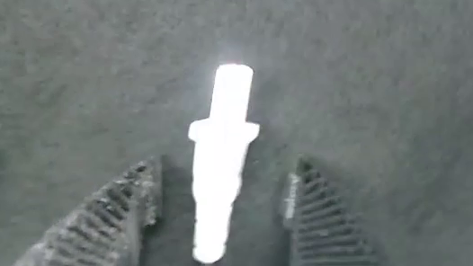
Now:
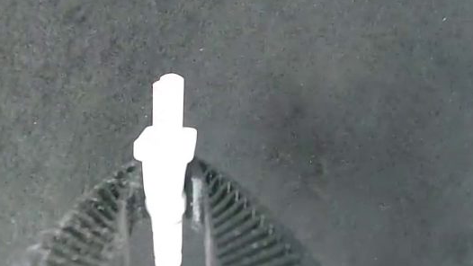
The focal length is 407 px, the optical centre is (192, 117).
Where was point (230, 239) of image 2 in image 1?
on the gripper
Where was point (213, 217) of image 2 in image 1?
on the gripper
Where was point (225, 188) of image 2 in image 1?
on the gripper
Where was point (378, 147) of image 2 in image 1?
out of view
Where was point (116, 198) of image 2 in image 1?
on the gripper
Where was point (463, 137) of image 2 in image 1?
out of view
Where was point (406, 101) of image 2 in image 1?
out of view
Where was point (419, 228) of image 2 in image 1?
out of view
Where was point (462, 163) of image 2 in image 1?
out of view
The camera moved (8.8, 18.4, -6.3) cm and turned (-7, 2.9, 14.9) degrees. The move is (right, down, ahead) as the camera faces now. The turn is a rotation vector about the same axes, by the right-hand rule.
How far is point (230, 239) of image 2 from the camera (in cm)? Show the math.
In image 1: it moves with the camera, so can't triangulate
Depth ≈ 9.4 cm
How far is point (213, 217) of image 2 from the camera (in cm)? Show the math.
In image 1: it moves with the camera, so can't triangulate
Depth ≈ 10.3 cm
